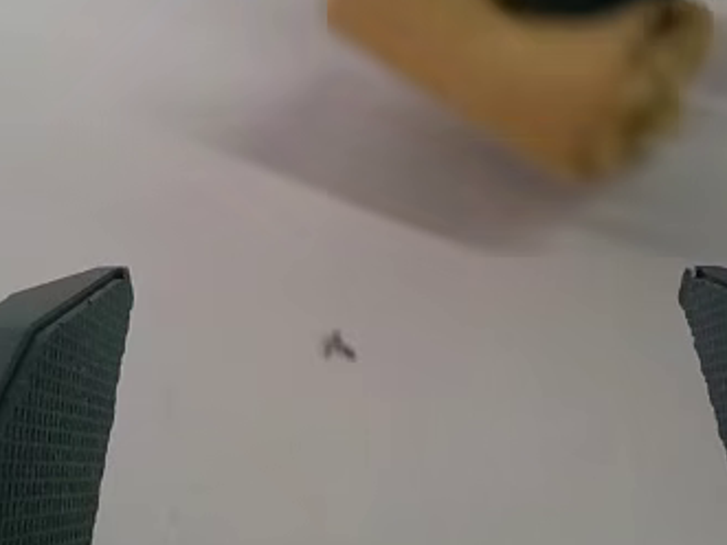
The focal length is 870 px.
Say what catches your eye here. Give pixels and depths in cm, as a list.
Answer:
- sock (501, 25): 22.1 cm

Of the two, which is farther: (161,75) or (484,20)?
(161,75)

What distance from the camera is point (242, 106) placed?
0.259 metres

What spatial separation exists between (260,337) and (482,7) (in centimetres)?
10.4

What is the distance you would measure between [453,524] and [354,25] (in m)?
0.132

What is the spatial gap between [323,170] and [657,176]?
0.095 meters

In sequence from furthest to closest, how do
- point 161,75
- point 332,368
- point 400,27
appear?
1. point 161,75
2. point 400,27
3. point 332,368

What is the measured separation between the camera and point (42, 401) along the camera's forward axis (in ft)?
0.248

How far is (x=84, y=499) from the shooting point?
85mm

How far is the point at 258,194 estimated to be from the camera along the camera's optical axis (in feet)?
0.751

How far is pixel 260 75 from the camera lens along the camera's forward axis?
272 millimetres

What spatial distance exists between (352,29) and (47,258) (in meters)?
0.098

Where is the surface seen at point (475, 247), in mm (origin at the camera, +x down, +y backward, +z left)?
(-6, -219, -28)

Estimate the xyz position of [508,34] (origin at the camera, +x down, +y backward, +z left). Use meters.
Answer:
(-0.061, -0.219, -0.037)

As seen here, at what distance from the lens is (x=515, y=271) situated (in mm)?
214

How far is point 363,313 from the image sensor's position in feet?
0.653

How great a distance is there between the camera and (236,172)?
236 mm

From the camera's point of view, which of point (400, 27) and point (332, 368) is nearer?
point (332, 368)
